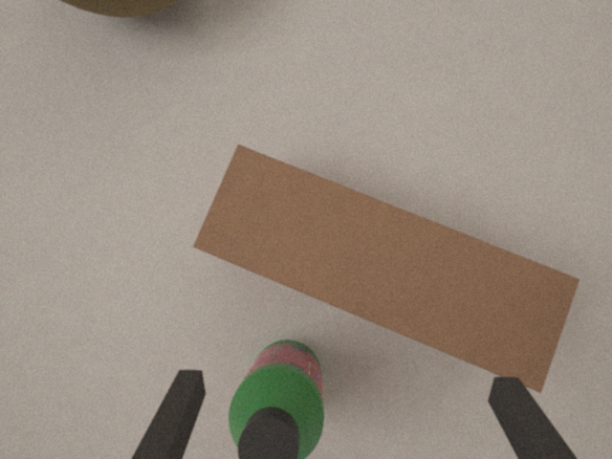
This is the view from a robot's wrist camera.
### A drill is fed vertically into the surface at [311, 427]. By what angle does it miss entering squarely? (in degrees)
56

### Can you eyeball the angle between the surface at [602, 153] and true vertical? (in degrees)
90

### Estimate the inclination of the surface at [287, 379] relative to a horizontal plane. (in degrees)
56

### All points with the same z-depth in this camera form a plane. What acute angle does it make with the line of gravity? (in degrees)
84

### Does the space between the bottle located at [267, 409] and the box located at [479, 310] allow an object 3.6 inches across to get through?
no

